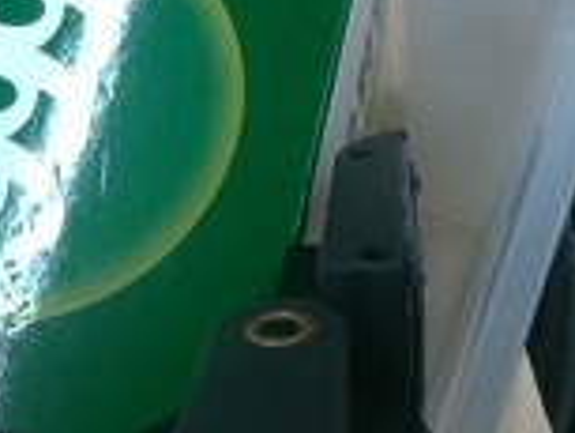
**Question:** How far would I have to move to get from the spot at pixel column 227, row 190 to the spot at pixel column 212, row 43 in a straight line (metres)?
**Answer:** The straight-line distance between the spot at pixel column 227, row 190 and the spot at pixel column 212, row 43 is 0.019 meters.

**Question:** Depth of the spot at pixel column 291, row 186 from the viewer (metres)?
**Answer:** The camera sees the spot at pixel column 291, row 186 at a depth of 0.098 meters.

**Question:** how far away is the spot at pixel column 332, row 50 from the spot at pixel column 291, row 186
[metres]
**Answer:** Between the spot at pixel column 291, row 186 and the spot at pixel column 332, row 50, the distance is 0.018 meters.

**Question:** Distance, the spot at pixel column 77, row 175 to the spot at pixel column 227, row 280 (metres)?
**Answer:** The direct distance between the spot at pixel column 77, row 175 and the spot at pixel column 227, row 280 works out to 0.022 meters.

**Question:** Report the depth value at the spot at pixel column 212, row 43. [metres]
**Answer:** Looking through the camera, the spot at pixel column 212, row 43 is about 0.103 meters away.

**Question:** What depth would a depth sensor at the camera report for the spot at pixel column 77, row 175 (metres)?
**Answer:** The camera depth at the spot at pixel column 77, row 175 is 0.101 meters.

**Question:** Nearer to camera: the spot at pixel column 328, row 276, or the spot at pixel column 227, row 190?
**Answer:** In the depth comparison of the spot at pixel column 328, row 276 and the spot at pixel column 227, row 190, the closer one is the spot at pixel column 328, row 276.

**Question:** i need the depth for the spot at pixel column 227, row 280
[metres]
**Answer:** The range from the camera to the spot at pixel column 227, row 280 is 0.096 meters.

